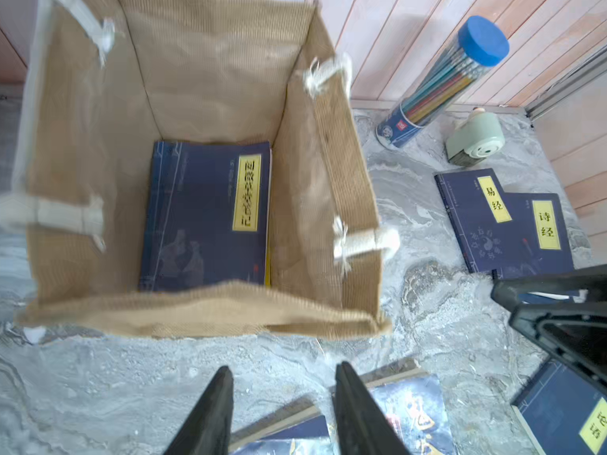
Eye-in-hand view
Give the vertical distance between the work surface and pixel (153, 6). 21.0 cm
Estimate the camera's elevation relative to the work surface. 37.5 cm
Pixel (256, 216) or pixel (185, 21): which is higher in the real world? pixel (185, 21)
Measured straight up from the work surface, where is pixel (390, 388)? 2.2 cm
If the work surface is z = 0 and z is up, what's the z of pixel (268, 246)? 6.2 cm
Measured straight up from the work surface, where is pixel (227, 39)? 20.2 cm
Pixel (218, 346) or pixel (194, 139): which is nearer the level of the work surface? pixel (218, 346)
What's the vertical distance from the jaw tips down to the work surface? 27.2 cm
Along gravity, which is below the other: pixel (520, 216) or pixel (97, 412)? pixel (97, 412)
